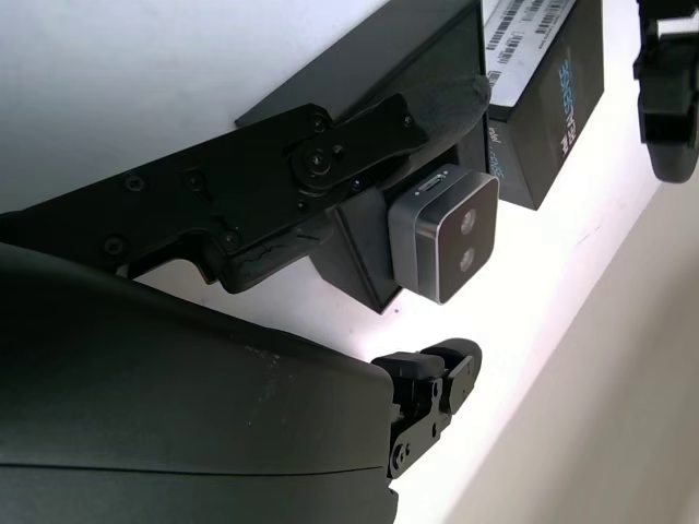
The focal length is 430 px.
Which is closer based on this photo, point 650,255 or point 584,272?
point 584,272

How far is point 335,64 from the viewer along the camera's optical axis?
140 mm

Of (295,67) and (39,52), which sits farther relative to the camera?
(295,67)

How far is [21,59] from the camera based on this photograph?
9.5cm

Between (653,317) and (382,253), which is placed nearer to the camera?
(382,253)

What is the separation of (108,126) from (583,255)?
0.593 metres

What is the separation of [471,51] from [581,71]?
0.390ft

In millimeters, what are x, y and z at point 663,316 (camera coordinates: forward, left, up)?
(765, -548, -95)

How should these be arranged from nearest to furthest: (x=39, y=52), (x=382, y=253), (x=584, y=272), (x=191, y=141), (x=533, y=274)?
(x=39, y=52)
(x=191, y=141)
(x=382, y=253)
(x=533, y=274)
(x=584, y=272)

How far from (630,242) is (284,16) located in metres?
0.891

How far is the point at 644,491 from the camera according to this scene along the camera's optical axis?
0.682 metres

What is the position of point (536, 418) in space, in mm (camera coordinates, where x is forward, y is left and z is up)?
(715, -298, -261)

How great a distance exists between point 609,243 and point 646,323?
0.209 m

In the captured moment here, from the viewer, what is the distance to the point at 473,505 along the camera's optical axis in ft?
2.316

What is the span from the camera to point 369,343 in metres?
0.250

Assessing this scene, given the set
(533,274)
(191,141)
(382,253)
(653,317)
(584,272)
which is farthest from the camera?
(653,317)

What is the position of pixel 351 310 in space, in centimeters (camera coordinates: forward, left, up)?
(22.3, 0.4, -2.5)

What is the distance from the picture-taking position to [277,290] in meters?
0.178

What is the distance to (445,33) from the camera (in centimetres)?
13.6

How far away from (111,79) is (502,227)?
280mm

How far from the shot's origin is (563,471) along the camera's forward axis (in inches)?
27.83

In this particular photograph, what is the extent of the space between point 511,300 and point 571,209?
0.120 meters

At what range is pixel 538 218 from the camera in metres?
0.381
